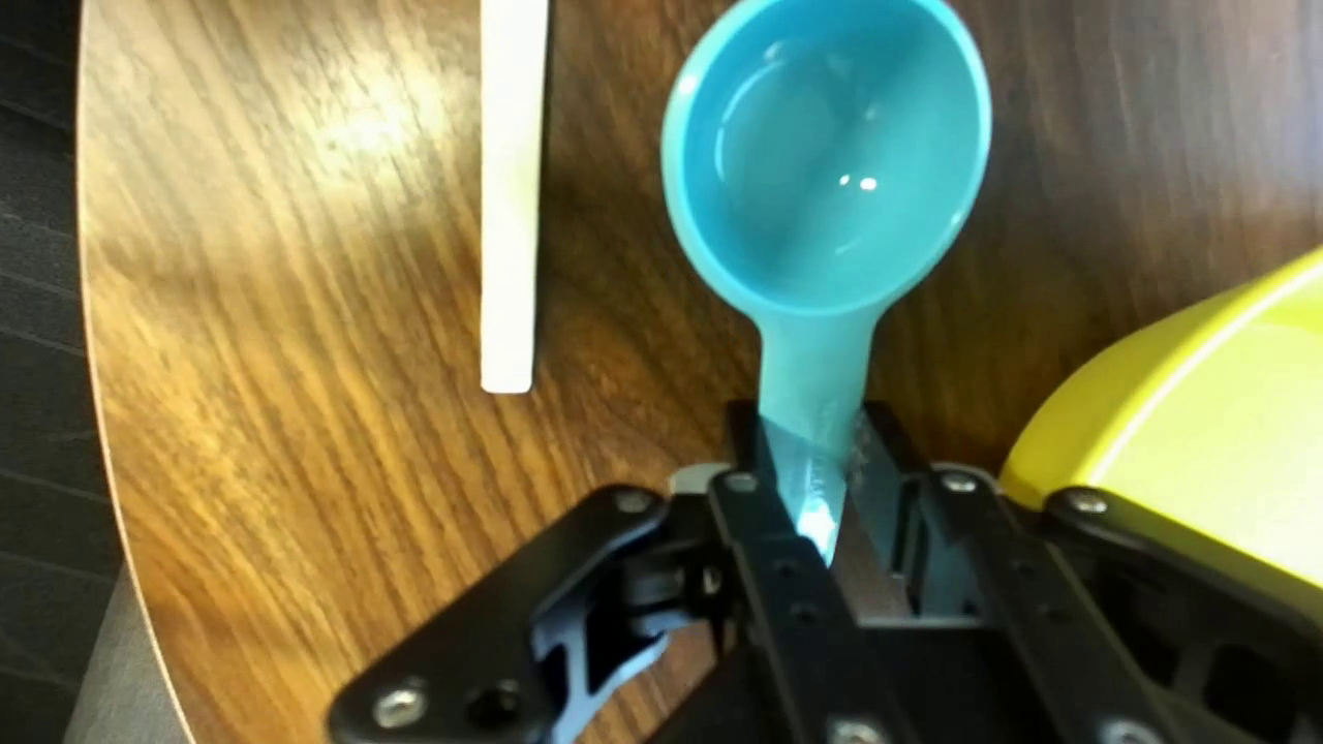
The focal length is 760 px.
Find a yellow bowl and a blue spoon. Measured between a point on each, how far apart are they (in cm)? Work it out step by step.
Yellow bowl: at (1178, 425), depth ≈ 20.0 cm
Blue spoon: at (829, 125), depth ≈ 15.8 cm
Gap in the image plane ≈ 12.0 cm
Depth gap = 20.0 - 15.8 = 4.2 cm
Distance = sqrt(gap in the image plane^2 + depth gap^2) = sqrt(12.0^2 + 4.2^2) = 12.7 cm
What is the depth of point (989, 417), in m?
0.199
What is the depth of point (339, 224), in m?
0.159
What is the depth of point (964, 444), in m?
0.200
